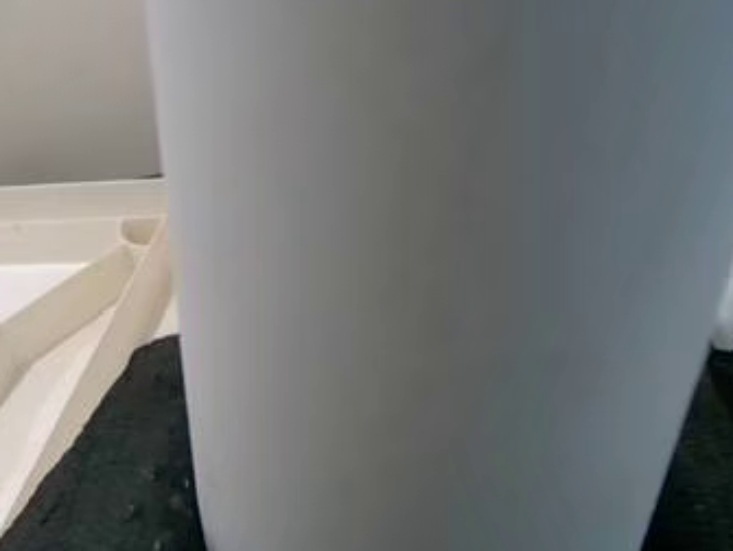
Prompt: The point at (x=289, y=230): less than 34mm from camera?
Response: No

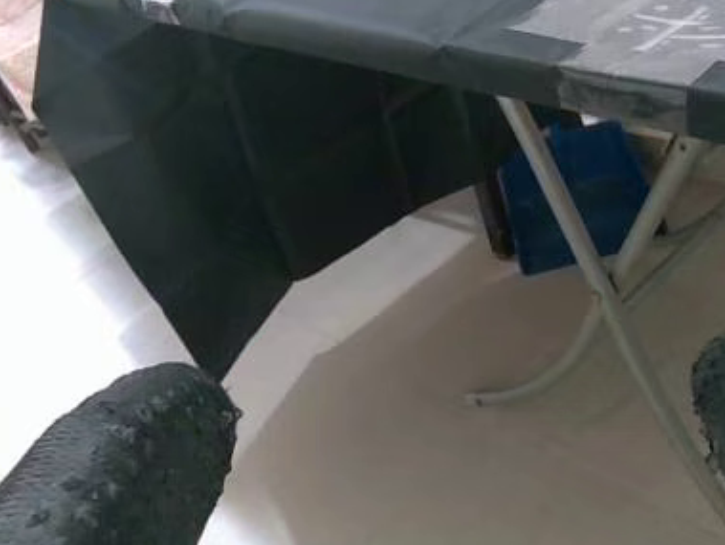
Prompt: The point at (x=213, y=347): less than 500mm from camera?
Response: No

